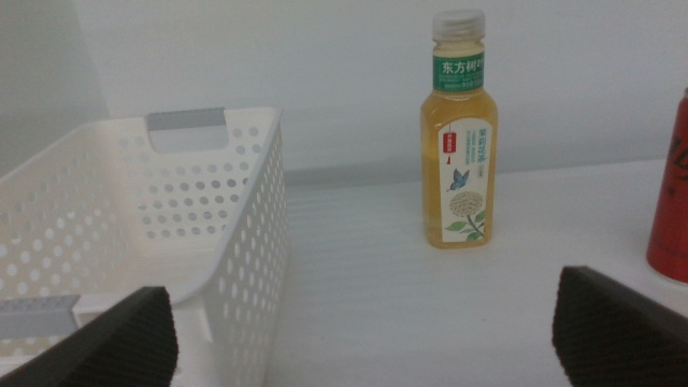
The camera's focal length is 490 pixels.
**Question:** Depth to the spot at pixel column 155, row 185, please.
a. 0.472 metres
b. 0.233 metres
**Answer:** a

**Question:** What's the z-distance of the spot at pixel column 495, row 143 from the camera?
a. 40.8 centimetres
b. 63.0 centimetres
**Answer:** a

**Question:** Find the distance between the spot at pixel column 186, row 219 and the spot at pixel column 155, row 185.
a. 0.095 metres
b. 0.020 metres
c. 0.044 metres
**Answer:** c

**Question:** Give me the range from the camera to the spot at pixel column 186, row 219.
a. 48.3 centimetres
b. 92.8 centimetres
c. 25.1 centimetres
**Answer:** a

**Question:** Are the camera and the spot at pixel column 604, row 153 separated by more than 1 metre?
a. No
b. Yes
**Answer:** a

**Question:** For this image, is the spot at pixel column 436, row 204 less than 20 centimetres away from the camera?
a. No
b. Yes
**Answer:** a

